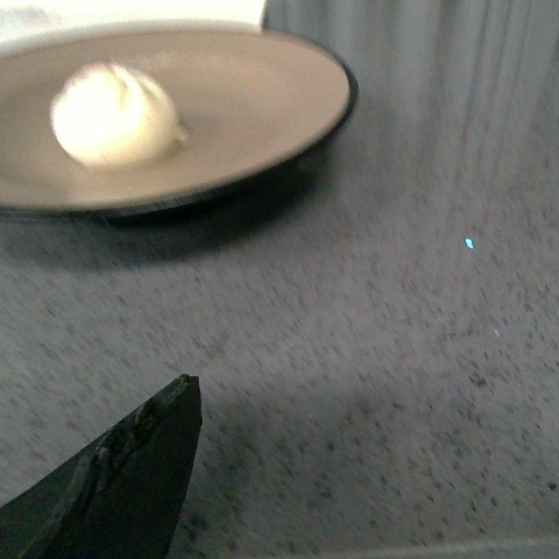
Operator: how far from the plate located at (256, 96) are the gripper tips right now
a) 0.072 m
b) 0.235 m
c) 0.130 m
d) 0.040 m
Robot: b
